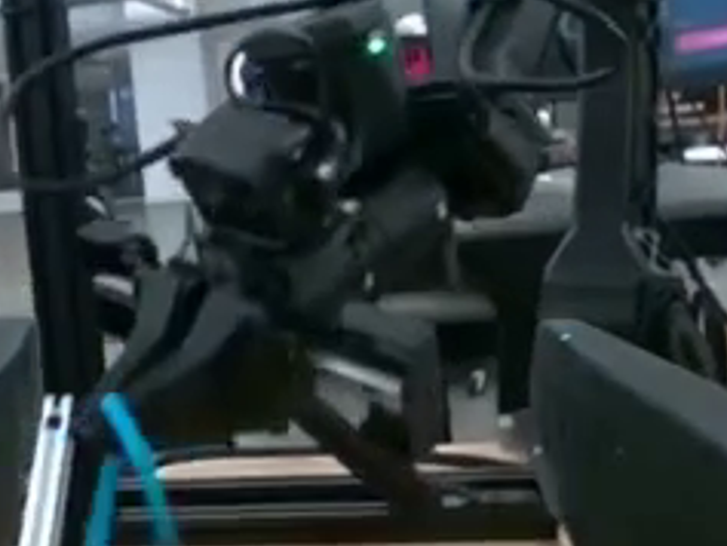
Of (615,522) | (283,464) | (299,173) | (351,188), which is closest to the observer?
(615,522)

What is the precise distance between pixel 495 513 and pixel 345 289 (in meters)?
0.313

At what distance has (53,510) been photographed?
2.017 ft

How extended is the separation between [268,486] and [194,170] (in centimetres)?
37.9

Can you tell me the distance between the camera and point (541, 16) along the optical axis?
53.5cm

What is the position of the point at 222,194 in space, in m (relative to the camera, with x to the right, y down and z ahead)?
(-0.056, -0.031, 0.388)

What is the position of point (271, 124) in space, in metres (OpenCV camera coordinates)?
(-0.037, -0.059, 0.393)

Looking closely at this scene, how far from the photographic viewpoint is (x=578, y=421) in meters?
0.101

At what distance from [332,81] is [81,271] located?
0.302m

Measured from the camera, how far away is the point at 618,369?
96 mm

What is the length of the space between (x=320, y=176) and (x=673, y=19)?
76.3 centimetres

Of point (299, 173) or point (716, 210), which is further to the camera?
point (716, 210)

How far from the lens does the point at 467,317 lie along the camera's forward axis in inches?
41.49

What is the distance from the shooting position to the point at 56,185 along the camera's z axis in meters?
0.626

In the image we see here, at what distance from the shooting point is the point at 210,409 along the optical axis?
380mm

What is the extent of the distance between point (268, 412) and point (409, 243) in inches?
4.36

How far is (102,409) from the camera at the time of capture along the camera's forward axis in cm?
36.0

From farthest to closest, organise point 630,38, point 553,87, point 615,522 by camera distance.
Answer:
1. point 630,38
2. point 553,87
3. point 615,522

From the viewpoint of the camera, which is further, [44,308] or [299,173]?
[44,308]

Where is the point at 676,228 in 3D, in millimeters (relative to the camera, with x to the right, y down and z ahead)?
(315, -49, 1092)

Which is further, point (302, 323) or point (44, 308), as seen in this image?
point (44, 308)

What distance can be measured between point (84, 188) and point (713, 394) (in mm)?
586

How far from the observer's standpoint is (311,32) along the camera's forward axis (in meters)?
0.409
